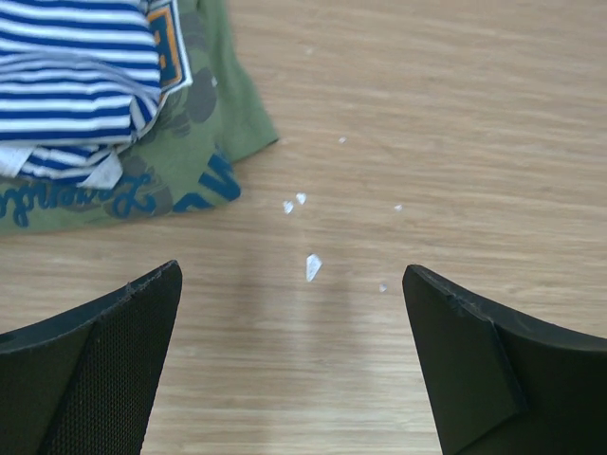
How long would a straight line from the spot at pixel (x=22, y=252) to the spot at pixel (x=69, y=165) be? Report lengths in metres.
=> Roughly 0.063 m in a straight line.
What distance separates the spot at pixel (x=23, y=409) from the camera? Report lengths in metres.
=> Approximately 0.064 m.
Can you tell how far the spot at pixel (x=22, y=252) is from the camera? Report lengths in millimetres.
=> Maybe 211 mm.
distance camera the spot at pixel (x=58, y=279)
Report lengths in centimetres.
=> About 21.0 cm from the camera.
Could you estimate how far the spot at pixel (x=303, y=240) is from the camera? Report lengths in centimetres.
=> Looks like 23.5 cm.
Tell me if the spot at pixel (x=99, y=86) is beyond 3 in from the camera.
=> yes
